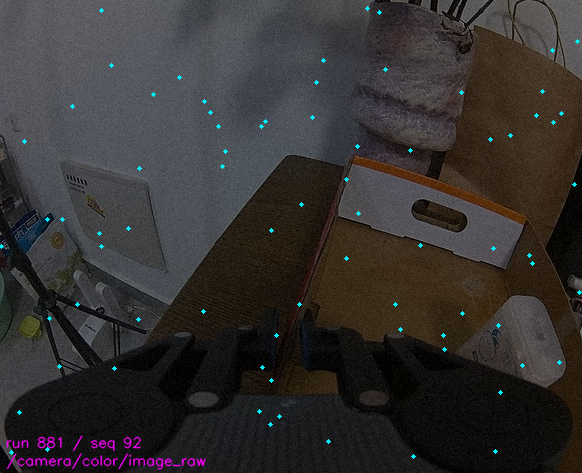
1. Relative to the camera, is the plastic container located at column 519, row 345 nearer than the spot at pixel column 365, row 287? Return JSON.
{"answer": true}
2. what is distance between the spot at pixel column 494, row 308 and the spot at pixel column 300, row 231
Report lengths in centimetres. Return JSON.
{"answer_cm": 22.6}
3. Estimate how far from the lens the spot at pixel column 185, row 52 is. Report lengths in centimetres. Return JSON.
{"answer_cm": 41.3}
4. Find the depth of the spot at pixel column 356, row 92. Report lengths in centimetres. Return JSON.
{"answer_cm": 29.7}
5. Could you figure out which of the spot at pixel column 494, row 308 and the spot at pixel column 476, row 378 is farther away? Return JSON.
{"answer": "spot at pixel column 494, row 308"}
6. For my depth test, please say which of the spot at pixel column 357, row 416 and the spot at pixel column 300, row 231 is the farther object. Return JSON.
{"answer": "spot at pixel column 300, row 231"}
